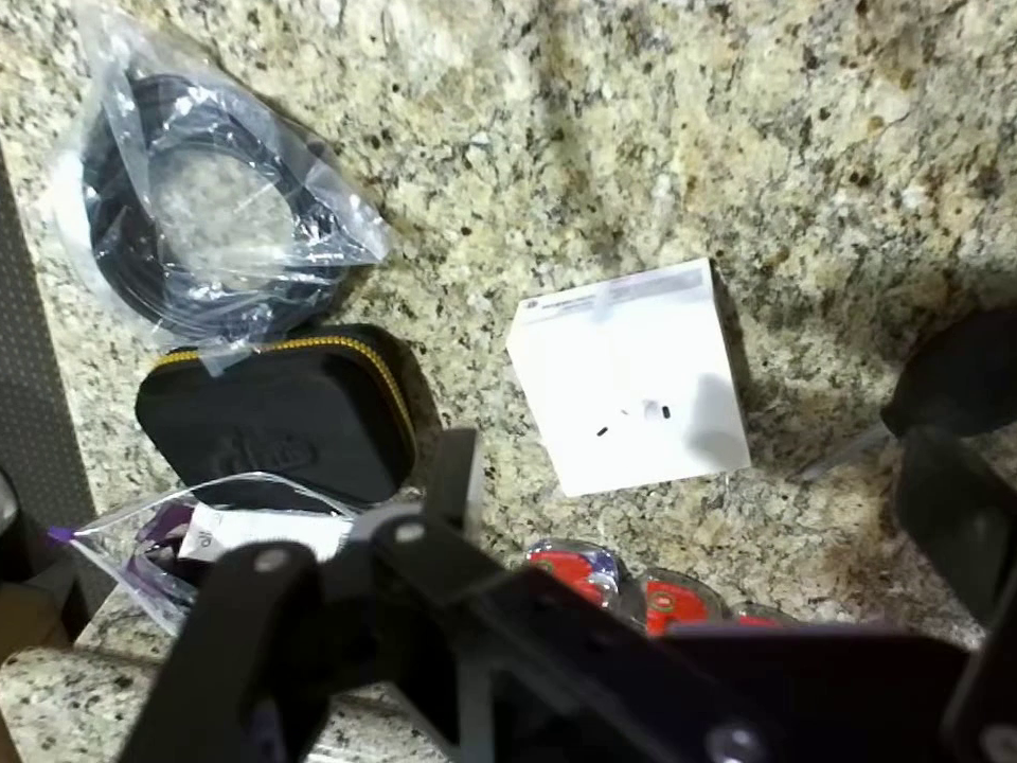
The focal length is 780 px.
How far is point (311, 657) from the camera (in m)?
0.11
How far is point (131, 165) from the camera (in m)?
0.38
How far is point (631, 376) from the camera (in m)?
0.37
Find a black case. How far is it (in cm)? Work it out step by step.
Position in the image: (298, 417)
Edges: (157, 447), (407, 405)
Apparent span = √((407 − 157)² + (447 − 405)²) = 254 px
Physical span ≈ 13.9 cm
Depth = focal length × physical span ÷ apparent span = 780 × 13.9 ÷ 254 = 42.7 cm
